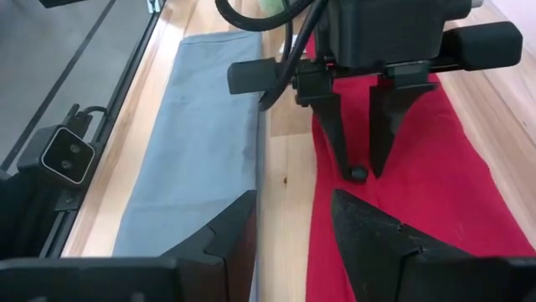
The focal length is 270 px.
How far away along the pointing direction is the red cloth near (434, 190) from the gripper fingertips in mm?
80 mm

Looking at the image, is the red cloth near (434, 190) situated on the gripper's left or right?
right

